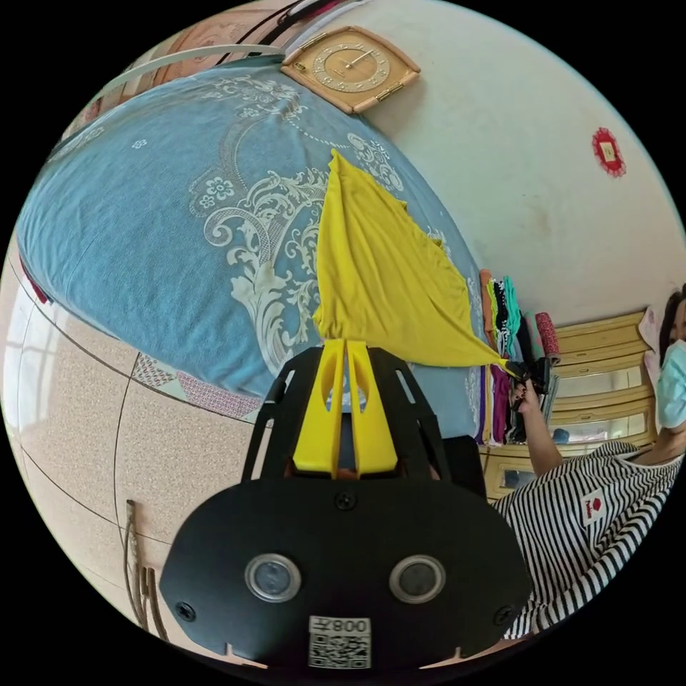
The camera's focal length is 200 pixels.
more distant: the surface at 248,246 or the stacked folded clothes at pixel 511,321 = stacked folded clothes at pixel 511,321
camera range to the yellow short sleeve at pixel 379,279 (centimetres) = 39.9
camera-to-surface at 481,371 distance (centimetres) = 86.9
larger camera distance the surface at 446,324 or the surface at 209,194 = surface at 446,324
the surface at 237,450 z distance from camera (centimetres) = 72.0
far object the surface at 381,195 vs the surface at 294,317 = surface at 381,195
the surface at 209,194 / the surface at 381,195 distance (centimetres) = 42.1
